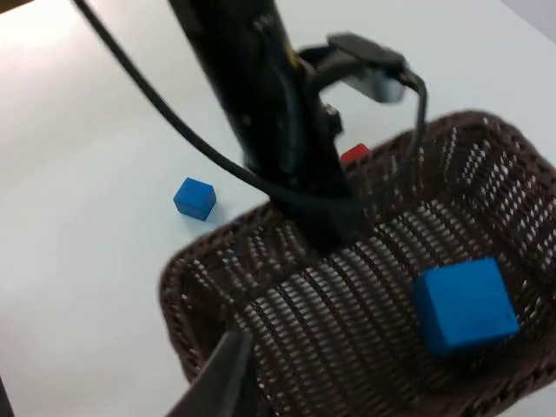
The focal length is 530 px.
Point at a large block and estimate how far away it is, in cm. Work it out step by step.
Location: (465, 306)
Edge pixels: (420, 317), (507, 291)
Size in pixels = √((507 − 420)² + (317 − 291)²) = 91 px
Physical size ≈ 7.3 cm
Distance from the camera = focal length × physical size / size in pixels = 530 × 7.3 / 91 = 42.5 cm
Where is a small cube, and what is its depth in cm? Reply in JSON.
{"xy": [195, 197], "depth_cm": 51.3}
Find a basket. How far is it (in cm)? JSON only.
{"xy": [217, 295], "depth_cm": 44.8}
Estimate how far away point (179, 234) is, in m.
0.524
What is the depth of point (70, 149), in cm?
57.7
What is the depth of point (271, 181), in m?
0.345
